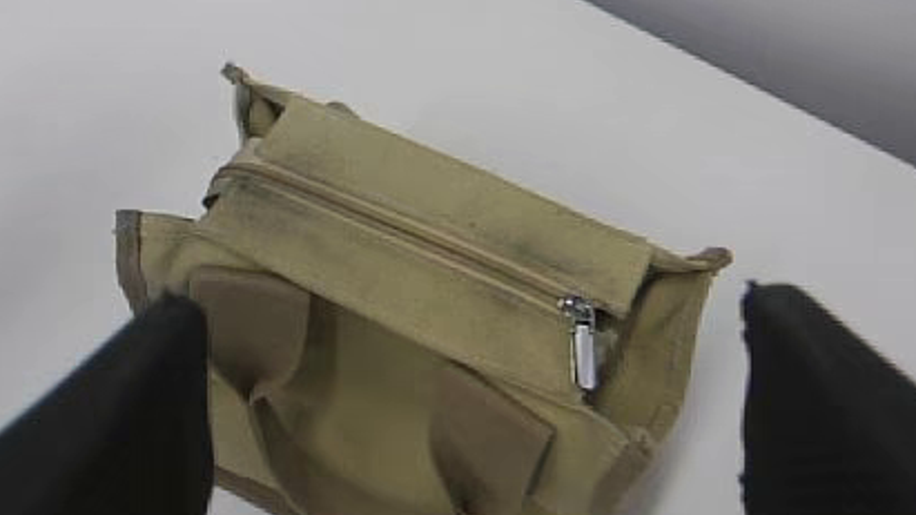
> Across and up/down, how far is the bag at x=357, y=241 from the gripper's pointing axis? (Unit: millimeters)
Left 46 mm / down 149 mm.
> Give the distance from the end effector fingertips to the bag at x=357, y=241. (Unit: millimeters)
About 338 mm.
